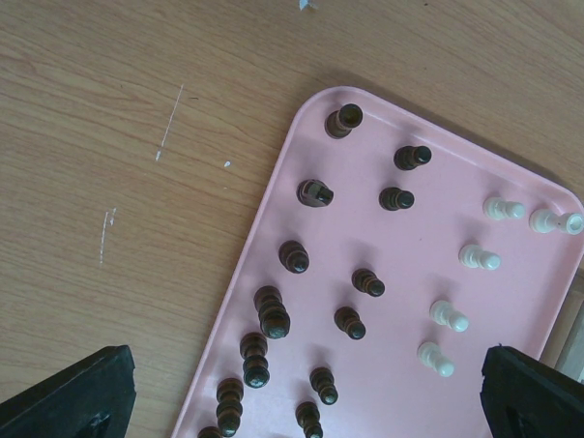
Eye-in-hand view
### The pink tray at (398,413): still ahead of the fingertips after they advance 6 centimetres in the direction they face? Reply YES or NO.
YES.

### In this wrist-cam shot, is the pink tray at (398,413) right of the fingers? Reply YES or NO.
YES.

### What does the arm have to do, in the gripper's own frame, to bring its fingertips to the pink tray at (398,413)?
Right: 6.4 centimetres; down: 15.3 centimetres; forward: 11.5 centimetres.

